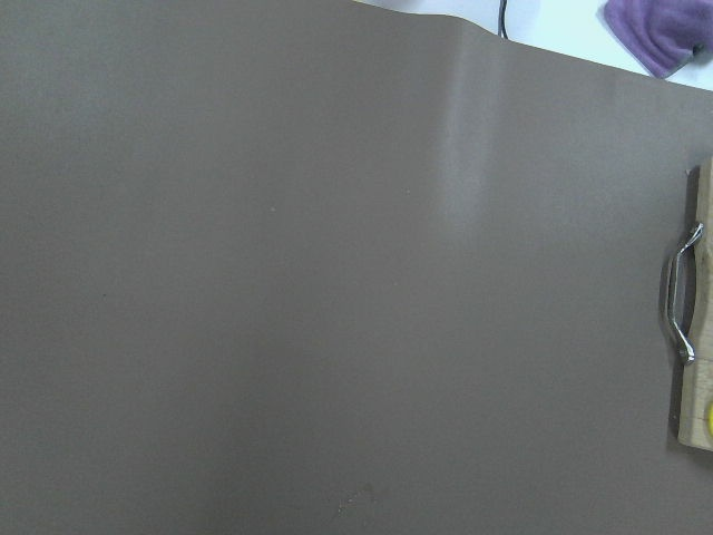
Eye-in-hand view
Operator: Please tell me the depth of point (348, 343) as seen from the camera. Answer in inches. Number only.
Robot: 15.8
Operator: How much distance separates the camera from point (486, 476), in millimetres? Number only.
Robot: 382
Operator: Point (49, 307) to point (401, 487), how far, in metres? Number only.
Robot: 0.301
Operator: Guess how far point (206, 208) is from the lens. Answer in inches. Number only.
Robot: 16.7
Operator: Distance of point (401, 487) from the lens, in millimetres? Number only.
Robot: 378
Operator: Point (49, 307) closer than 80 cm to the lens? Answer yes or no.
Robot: Yes.
